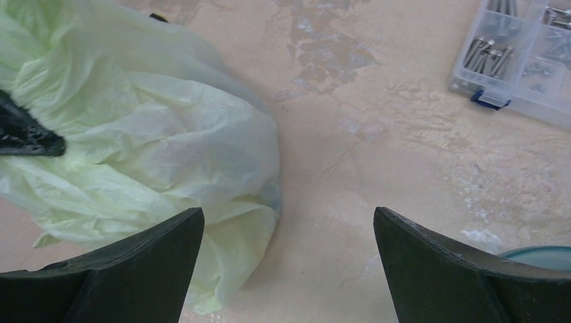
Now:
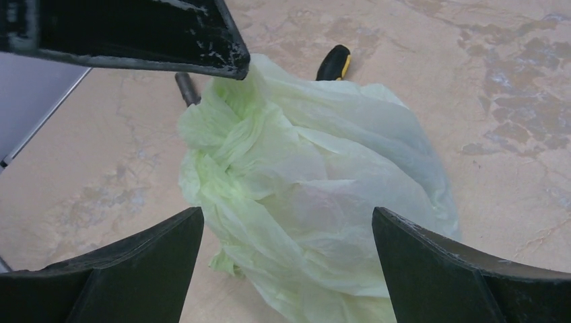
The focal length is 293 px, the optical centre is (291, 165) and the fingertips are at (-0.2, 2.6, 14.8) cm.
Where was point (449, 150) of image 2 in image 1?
[262, 101]
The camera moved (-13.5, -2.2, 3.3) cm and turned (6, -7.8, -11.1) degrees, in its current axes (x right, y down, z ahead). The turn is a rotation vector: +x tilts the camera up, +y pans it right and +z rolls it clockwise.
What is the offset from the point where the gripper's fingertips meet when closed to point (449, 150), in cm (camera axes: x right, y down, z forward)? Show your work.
Match in image 1: (262, 101)
Lens distortion: small
With the camera's turn undone = (262, 101) rotated by (-6, 7.8, 11.1) degrees = (312, 132)
Disparity in x = 312 - 449 = -137 px
Pixels from centre = 312 - 291 = 21 px
Depth = (focal length · move right - pixels from centre · move ahead) / disparity = (293 · (-13.5) - 21 · 3.3) / (-137) = (-3955.5 - 69.3) / (-137) = -4024.8 / (-137) = 29.4 cm
Right of the camera = (x - centre x) · depth / focal length = (449 - 291) · 29.4 / 293 = 15.9 cm
Down from the camera = (y - centre y) · depth / focal length = (150 - 165) · 29.4 / 293 = -1.5 cm
From the fingertips = (right, down, depth) - fingertips = (15.9, -1.5, 29.4) - (-0.2, 2.6, 14.8) = (16.1, -4.1, 14.6) cm
Is that point where the fingertips would close? no
